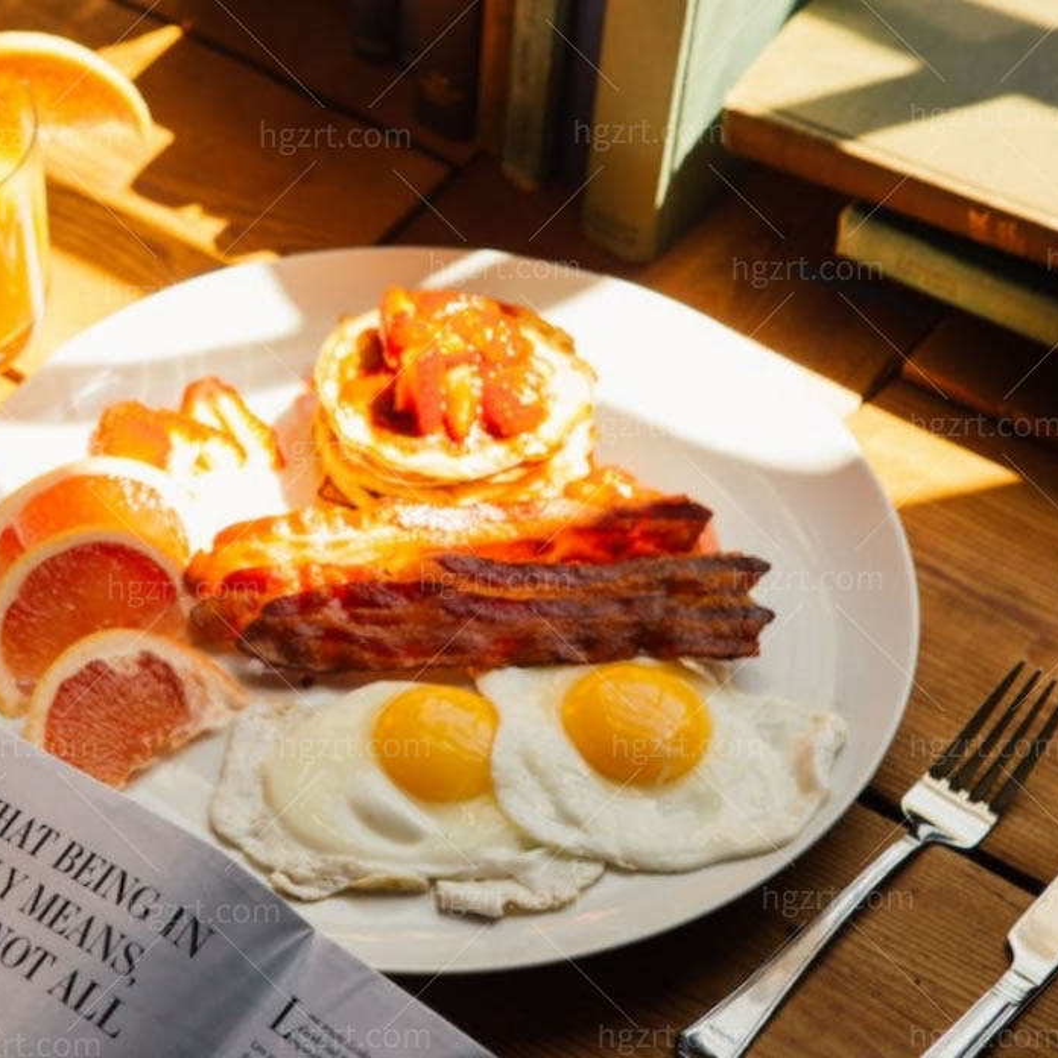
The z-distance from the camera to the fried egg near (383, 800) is 68.7 centimetres.
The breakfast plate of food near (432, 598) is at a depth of 73.1 centimetres.
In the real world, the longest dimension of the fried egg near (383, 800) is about 9.6 centimetres.
